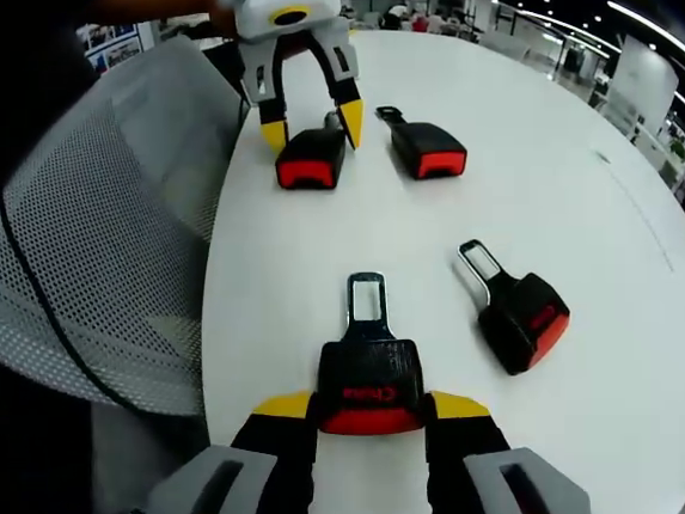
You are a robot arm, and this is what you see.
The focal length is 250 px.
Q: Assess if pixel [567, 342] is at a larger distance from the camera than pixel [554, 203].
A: no
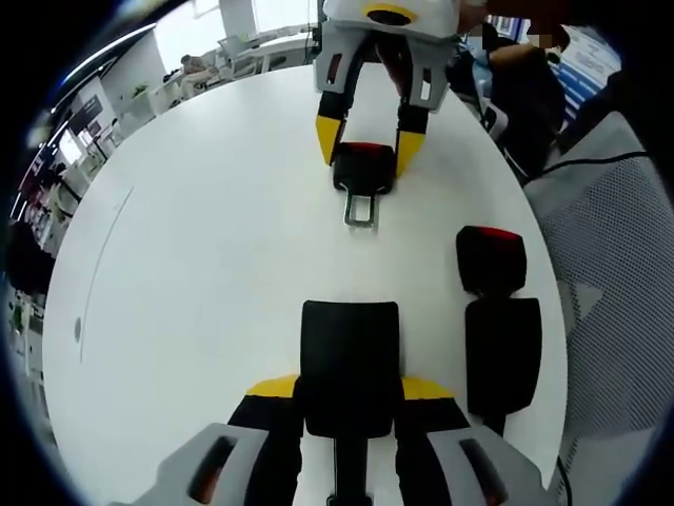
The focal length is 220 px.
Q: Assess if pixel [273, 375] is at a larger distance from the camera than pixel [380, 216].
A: no
